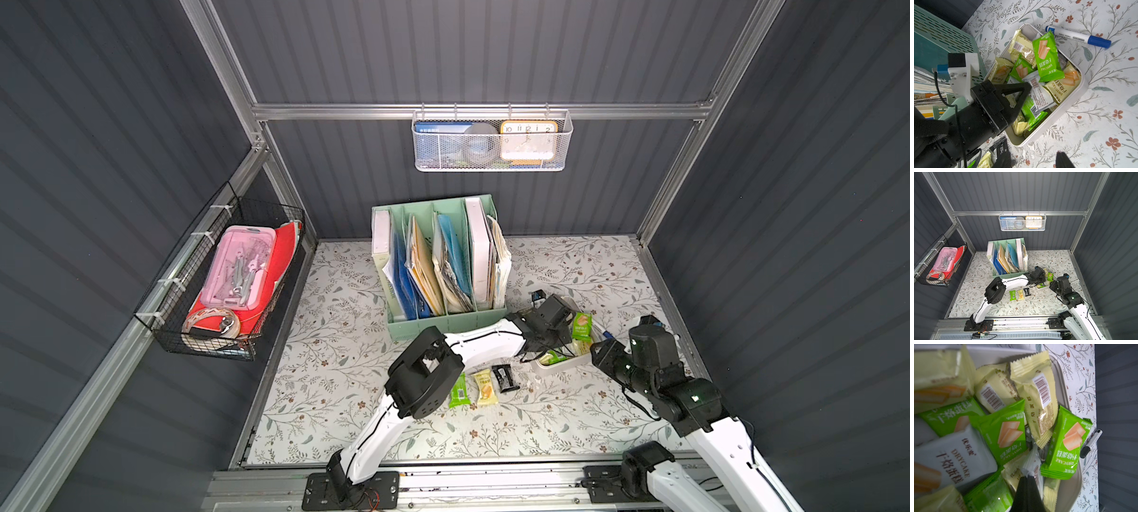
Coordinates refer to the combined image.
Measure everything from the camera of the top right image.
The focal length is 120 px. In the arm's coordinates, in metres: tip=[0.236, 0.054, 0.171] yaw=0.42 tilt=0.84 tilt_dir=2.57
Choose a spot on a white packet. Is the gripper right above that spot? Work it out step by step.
White packet: pixel (1038, 96)
Spot straight below the gripper: (1078, 134)
Offset right in the picture ≈ -0.059 m
Offset up in the picture ≈ 0.066 m
Picture right, in the arm's axes = (cos(yaw), sin(yaw)) = (cos(0.42), sin(0.42)) = (0.913, 0.408)
Picture up, in the arm's axes = (-sin(yaw), cos(yaw)) = (-0.408, 0.913)
Move = offset right · picture right + offset up · picture up = -0.059 · (0.913, 0.408) + 0.066 · (-0.408, 0.913) = (-0.081, 0.036) m
Target = tip + move = (0.236, 0.054) + (-0.081, 0.036) = (0.155, 0.090) m
Length of the move = √((-0.081)² + 0.036²) = 0.089 m
Lined up (within 0.02 m)? 0.089 ≥ 0.02, so no
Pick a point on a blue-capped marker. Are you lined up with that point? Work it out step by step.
Blue-capped marker: pixel (1077, 36)
Spot straight below the gripper: (1078, 134)
Offset right in the picture ≈ 0.015 m
Offset up in the picture ≈ 0.180 m
Picture right, in the arm's axes = (cos(yaw), sin(yaw)) = (cos(0.42), sin(0.42)) = (0.913, 0.408)
Picture up, in the arm's axes = (-sin(yaw), cos(yaw)) = (-0.408, 0.913)
Move = offset right · picture right + offset up · picture up = 0.015 · (0.913, 0.408) + 0.180 · (-0.408, 0.913) = (-0.060, 0.170) m
Target = tip + move = (0.236, 0.054) + (-0.060, 0.170) = (0.176, 0.224) m
Length of the move = √((-0.060)² + 0.170²) = 0.180 m
Lined up (within 0.02 m)? 0.180 ≥ 0.02, so no
